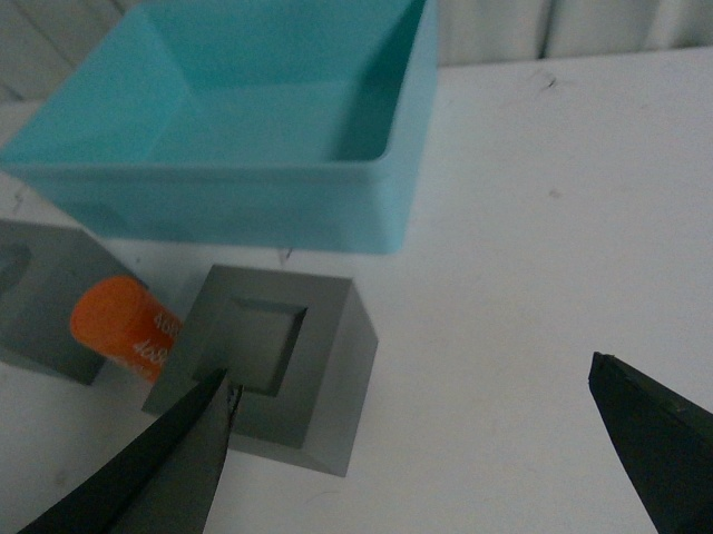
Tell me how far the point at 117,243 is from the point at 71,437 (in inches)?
7.14

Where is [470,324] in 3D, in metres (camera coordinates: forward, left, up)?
(0.301, -0.077, -0.035)

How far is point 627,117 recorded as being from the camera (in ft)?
1.217

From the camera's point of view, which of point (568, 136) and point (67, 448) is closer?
point (67, 448)

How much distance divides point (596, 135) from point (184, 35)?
416 mm

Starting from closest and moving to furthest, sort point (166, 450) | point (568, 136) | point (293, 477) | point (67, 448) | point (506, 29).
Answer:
point (166, 450)
point (293, 477)
point (67, 448)
point (568, 136)
point (506, 29)

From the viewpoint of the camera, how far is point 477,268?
12.71 inches

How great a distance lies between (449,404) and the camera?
0.275m

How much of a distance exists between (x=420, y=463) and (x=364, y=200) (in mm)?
163

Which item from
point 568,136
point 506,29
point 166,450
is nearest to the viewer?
point 166,450

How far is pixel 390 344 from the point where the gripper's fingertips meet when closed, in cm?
20.7

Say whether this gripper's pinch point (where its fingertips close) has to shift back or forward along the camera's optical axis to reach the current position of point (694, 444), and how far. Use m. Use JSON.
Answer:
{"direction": "back", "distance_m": 0.028}

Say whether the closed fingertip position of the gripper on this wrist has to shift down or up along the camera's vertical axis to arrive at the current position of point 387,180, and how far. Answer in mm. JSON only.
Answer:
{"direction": "up", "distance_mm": 78}

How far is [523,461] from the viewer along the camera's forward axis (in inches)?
9.82

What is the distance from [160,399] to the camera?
0.743ft

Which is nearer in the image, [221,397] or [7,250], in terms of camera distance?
[221,397]

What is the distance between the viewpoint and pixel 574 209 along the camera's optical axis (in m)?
0.333

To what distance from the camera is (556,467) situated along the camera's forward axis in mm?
244

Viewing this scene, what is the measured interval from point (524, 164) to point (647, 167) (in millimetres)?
91

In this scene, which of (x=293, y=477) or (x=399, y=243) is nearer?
(x=293, y=477)

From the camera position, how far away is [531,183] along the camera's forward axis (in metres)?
0.355

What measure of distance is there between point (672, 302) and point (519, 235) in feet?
0.345

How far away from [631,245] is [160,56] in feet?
1.616

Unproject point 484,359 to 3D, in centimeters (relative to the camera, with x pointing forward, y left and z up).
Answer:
(28.6, -8.2, -5.7)

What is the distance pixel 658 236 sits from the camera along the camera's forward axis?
307 mm

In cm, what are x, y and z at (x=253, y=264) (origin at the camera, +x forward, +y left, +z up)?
(37.1, 8.7, 0.7)

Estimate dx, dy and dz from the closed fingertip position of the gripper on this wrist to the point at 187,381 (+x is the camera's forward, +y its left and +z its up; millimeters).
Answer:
(129, 96, -34)
